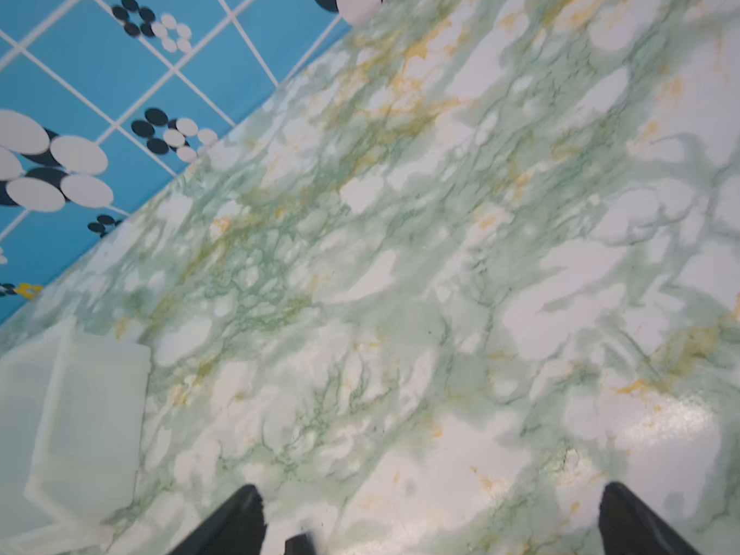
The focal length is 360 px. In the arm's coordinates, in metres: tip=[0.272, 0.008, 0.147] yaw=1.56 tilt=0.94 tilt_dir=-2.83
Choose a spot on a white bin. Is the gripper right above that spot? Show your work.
White bin: pixel (54, 461)
Going straight down, the gripper lands at: (510, 479)
Error right in the image ≈ -0.339 m
Error up in the image ≈ 0.010 m
Image right, in the arm's axes = (cos(yaw), sin(yaw)) = (cos(1.56), sin(1.56)) = (0.011, 1.000)
Image up, in the arm's axes = (-sin(yaw), cos(yaw)) = (-1.000, 0.011)
Move = error right × image right + error up × image up = -0.339 × (0.011, 1.000) + 0.010 × (-1.000, 0.011) = (-0.014, -0.339) m
Goal = tip + move = (0.272, 0.008) + (-0.014, -0.339) = (0.258, -0.331) m
Length of the move = √((-0.014)² + (-0.339)²) = 0.339 m
Lined up (within 0.02 m)? 0.339 ≥ 0.02, so no
